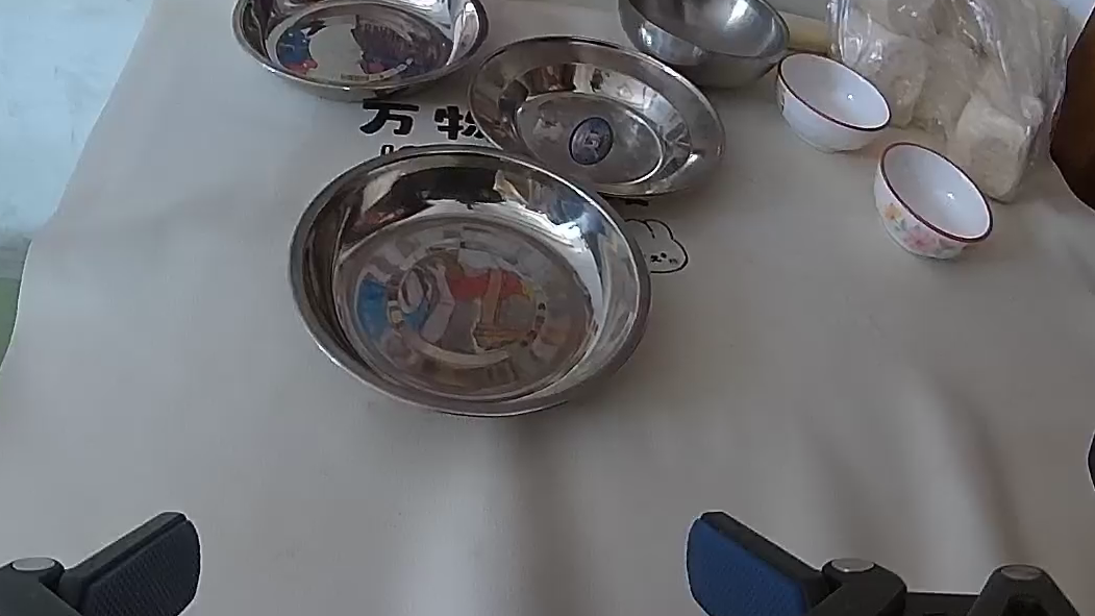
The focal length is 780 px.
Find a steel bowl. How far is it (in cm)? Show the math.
Location: (466, 280)
Edges: (295, 231), (643, 331)
Apparent size = sqrt((643 - 295)^2 + (331 - 231)^2) = 362 px
Physical size: about 16.5 cm
Distance = focal length * physical size / apparent size = 780 * 16.5 / 362 = 35.6 cm
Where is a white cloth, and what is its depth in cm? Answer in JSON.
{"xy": [848, 394], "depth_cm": 36.1}
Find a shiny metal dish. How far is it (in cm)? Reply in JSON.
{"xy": [593, 112], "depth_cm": 48.1}
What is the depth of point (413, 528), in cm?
30.5
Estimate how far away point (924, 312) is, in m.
0.40
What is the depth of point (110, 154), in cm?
42.4
